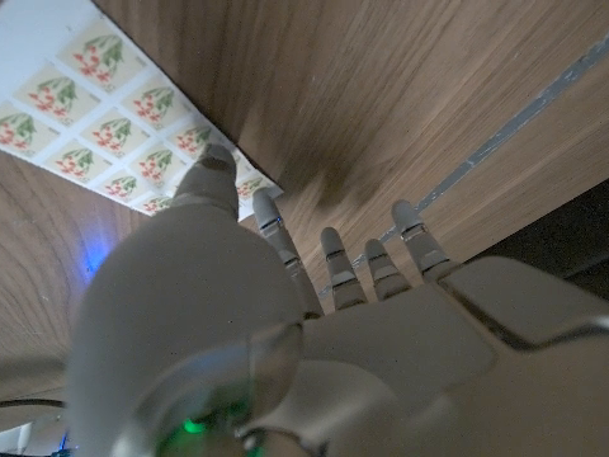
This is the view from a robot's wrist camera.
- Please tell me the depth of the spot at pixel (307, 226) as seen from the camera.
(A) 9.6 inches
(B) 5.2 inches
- A
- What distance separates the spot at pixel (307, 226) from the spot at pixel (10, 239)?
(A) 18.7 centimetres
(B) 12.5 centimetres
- A
